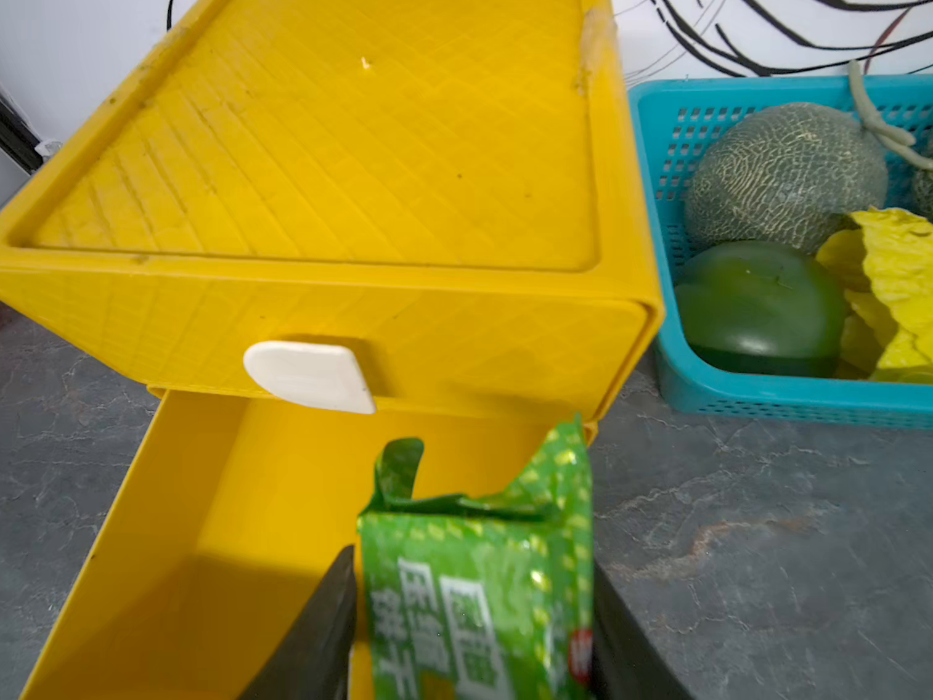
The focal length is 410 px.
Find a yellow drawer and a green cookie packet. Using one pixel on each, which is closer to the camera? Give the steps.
Yellow drawer: pixel (357, 167), depth ≈ 12.4 cm
Green cookie packet: pixel (476, 570), depth ≈ 6.3 cm
Compare the depths: 6.3 < 12.4
Answer: green cookie packet
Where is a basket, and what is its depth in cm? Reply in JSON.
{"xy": [686, 113], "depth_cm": 34.3}
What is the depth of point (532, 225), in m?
0.10
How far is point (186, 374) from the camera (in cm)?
15.4
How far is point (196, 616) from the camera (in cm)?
19.0
